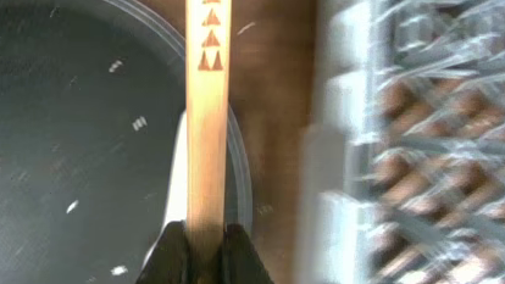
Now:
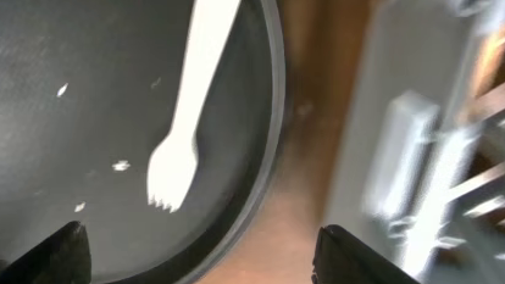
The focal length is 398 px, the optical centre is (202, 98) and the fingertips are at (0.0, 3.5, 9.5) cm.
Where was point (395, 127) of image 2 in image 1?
[324, 211]
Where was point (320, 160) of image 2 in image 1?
[282, 250]
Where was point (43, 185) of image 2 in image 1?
out of view
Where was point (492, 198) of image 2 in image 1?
[413, 272]
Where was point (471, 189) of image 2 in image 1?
[397, 266]
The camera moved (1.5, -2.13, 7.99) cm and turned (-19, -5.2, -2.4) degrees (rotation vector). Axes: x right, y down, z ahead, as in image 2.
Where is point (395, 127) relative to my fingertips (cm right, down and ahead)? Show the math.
Match in image 1: (324, 211)
Lens distortion: small
Corrected for the turn = (324, 211) rotated by (19, 5.2, 2.4) degrees = (357, 83)
Parallax in y = 83 - 127 = -44 px
Pixels from centre = 83 - 98 = -15 px
Depth = (focal length × move down - pixels from centre × move ahead) / parallax = (398 × (-2.13) - (-15) × 7.99) / (-44) = (-847.74 - (-119.85)) / (-44) = -727.89 / (-44) = 16.5 cm
Right of the camera = (x - centre x) × depth / focal length = (395 - 202) × 16.5 / 398 = 8.0 cm
Down from the camera = (y - centre y) × depth / focal length = (127 - 98) × 16.5 / 398 = 1.2 cm
Offset = (right, down, depth) - fingertips = (8.0, 1.2, 16.5) - (0.0, 3.5, 9.5) = (8.0, -2.3, 7.0) cm
Between the fingers? no
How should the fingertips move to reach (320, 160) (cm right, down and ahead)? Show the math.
Match in image 1: (282, 250)
Lens distortion: small
Corrected for the turn = (282, 250) rotated by (19, 5.2, 2.4) degrees = (310, 117)
Parallax in y = 117 - 160 = -43 px
Pixels from centre = 117 - 98 = 19 px
Depth = (focal length × move down - pixels from centre × move ahead) / parallax = (398 × (-2.13) - 19 × 7.99) / (-43) = (-847.74 - 151.81) / (-43) = -999.55 / (-43) = 23.2 cm
Right of the camera = (x - centre x) × depth / focal length = (320 - 202) × 23.2 / 398 = 6.9 cm
Down from the camera = (y - centre y) × depth / focal length = (160 - 98) × 23.2 / 398 = 3.6 cm
Offset = (right, down, depth) - fingertips = (6.9, 3.6, 23.2) - (0.0, 3.5, 9.5) = (6.9, 0.1, 13.7) cm
Between the fingers? no
